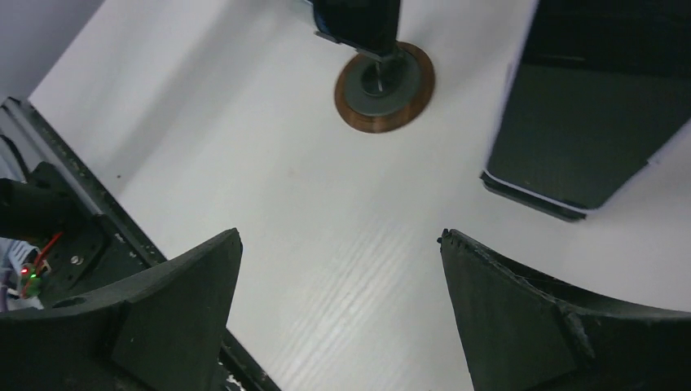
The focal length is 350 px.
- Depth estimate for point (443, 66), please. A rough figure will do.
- About 31 cm.
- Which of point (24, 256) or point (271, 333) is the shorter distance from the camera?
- Pretty sure it's point (271, 333).
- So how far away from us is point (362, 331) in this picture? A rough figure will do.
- Depth: 26 cm.
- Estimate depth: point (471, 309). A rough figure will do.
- 11 cm, roughly.
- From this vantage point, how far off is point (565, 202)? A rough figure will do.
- It's 22 cm away.
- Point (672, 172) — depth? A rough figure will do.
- I'd estimate 23 cm.
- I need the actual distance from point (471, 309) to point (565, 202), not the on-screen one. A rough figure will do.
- Roughly 15 cm.
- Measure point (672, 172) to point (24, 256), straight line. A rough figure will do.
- Approximately 65 cm.
